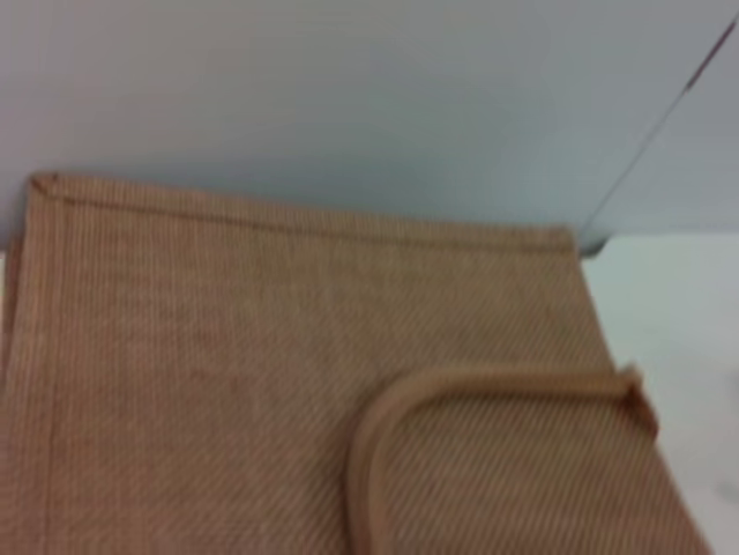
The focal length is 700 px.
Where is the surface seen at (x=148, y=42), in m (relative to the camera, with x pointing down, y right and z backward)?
(-0.088, -0.078, -0.260)

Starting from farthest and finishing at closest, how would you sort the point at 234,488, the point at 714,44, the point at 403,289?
the point at 714,44, the point at 403,289, the point at 234,488

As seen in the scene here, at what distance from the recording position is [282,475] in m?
0.24

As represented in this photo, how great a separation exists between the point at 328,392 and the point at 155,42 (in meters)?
0.14

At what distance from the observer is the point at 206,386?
25.2 centimetres

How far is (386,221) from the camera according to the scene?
13.11 inches

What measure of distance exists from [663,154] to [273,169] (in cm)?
25.9

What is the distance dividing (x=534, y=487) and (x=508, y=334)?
7.2 centimetres

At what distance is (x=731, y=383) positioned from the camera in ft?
1.37

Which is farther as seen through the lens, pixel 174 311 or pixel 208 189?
pixel 208 189

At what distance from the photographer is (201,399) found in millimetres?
248

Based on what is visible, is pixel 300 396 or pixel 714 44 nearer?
pixel 300 396

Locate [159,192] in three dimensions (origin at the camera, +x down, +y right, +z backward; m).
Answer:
(-0.037, -0.085, -0.296)

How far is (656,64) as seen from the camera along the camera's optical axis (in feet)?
1.24

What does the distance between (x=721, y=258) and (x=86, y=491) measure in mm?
465

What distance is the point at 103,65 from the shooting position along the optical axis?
0.26 meters

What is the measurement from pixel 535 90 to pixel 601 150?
0.08 meters

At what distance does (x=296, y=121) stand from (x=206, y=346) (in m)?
0.11

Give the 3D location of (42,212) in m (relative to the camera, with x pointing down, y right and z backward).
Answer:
(-0.027, -0.124, -0.274)

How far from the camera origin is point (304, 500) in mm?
236

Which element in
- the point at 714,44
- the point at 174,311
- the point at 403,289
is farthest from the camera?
the point at 714,44

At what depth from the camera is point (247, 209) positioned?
0.31m

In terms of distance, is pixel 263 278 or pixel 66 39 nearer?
pixel 66 39
